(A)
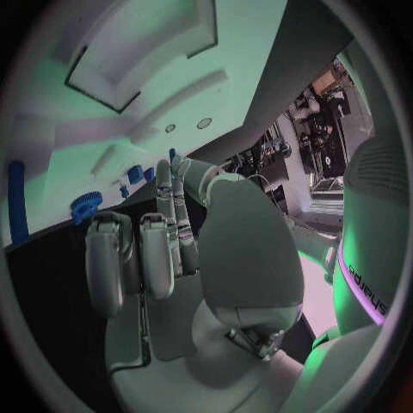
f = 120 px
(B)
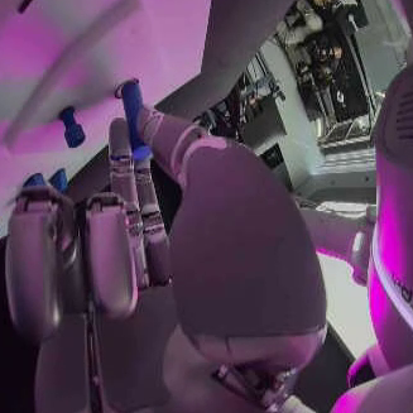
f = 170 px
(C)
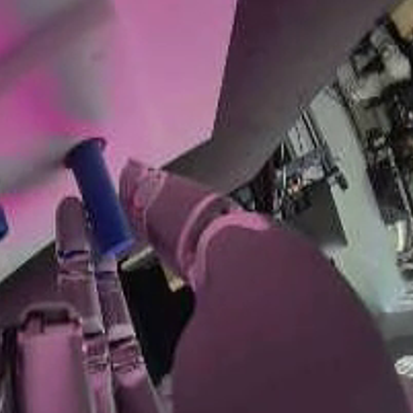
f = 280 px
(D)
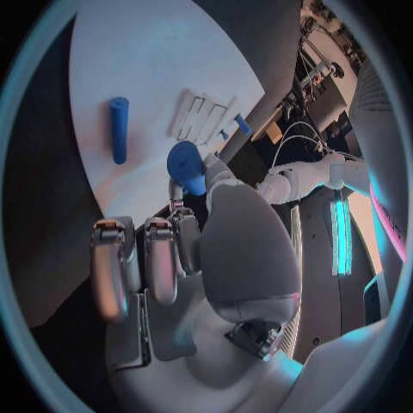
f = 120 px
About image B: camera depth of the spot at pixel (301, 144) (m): 2.806
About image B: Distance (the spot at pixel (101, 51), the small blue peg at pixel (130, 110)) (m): 0.045
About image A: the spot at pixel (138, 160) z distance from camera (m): 0.150
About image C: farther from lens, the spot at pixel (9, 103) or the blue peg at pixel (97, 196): blue peg at pixel (97, 196)
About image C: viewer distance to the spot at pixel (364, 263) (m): 2.822
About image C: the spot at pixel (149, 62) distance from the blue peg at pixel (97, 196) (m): 0.051
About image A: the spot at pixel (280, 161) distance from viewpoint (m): 1.295
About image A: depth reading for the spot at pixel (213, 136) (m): 0.219
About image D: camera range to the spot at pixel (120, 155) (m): 0.085
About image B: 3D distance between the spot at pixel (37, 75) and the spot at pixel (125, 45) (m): 0.054
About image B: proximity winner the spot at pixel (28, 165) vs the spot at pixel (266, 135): spot at pixel (28, 165)
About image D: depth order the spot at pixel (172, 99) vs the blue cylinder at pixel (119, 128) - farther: spot at pixel (172, 99)
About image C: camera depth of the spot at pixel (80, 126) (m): 0.113
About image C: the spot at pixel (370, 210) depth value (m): 2.857
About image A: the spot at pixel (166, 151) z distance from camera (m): 0.176
